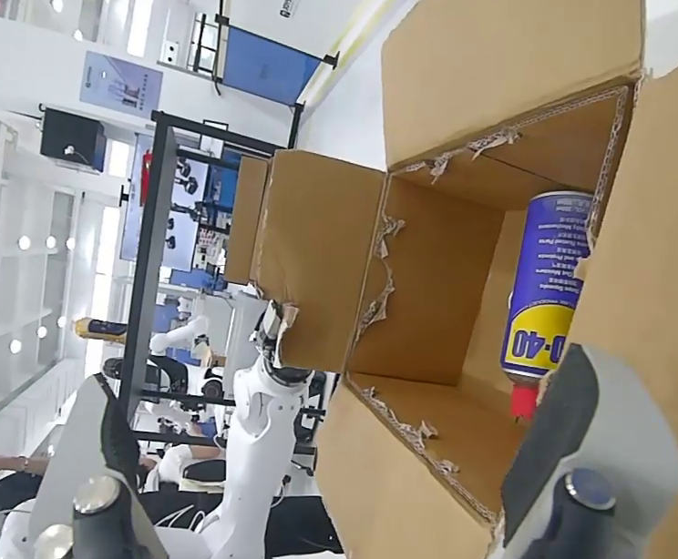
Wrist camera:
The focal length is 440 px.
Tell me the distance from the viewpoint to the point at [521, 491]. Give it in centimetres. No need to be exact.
About 9 centimetres
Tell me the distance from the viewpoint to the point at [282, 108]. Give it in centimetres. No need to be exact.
About 409 centimetres
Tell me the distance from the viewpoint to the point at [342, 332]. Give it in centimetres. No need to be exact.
About 53 centimetres
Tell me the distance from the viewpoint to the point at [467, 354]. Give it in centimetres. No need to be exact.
About 56 centimetres
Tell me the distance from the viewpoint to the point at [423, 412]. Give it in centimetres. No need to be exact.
About 42 centimetres
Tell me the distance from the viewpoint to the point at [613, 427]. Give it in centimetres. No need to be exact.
About 8 centimetres
